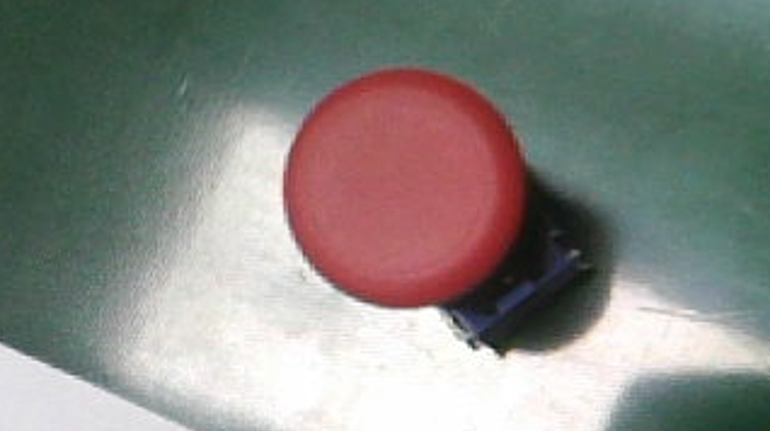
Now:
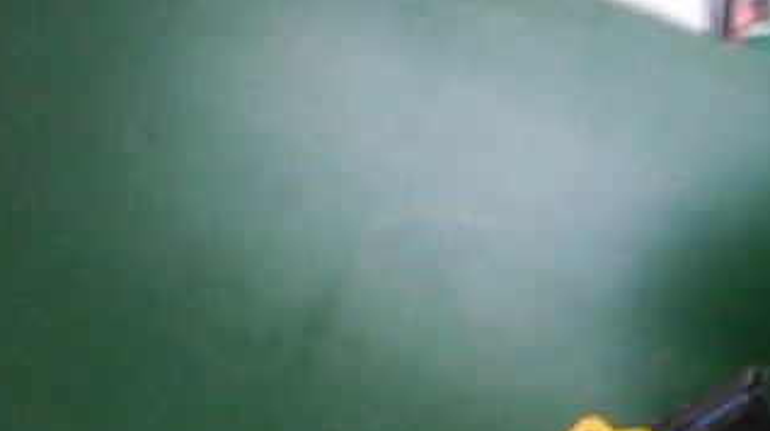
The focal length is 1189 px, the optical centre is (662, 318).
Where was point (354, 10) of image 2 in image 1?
out of view
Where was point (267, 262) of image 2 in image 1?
hidden
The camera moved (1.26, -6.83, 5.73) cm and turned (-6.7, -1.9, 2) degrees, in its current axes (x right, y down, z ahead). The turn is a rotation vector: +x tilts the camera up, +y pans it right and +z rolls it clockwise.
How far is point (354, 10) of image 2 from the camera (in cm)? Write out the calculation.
In image 1: out of view, so can't triangulate
Estimated depth ≈ 19.5 cm
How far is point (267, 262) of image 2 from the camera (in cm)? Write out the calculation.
In image 1: hidden, so can't triangulate
Estimated depth ≈ 19.9 cm
